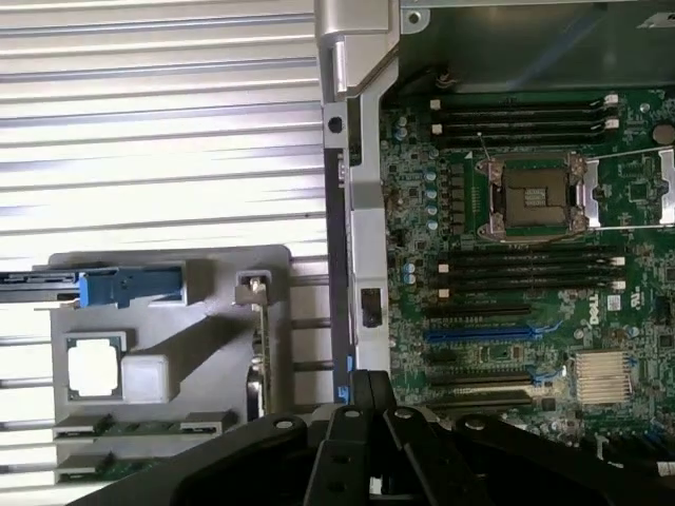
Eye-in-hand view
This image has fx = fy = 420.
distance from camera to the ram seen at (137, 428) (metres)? The ram seen at (137, 428) sits 0.365 m from the camera.
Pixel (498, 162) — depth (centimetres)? The range from the camera to pixel (498, 162) is 35.4 cm.
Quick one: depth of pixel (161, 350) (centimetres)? From where the picture was taken, pixel (161, 350) is about 24.6 cm away.
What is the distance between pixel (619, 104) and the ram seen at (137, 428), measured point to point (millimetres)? From pixel (619, 104) to the ram seen at (137, 428) it is 507 mm.
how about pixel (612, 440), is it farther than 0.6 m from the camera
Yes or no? No.
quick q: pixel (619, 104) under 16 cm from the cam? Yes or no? No.
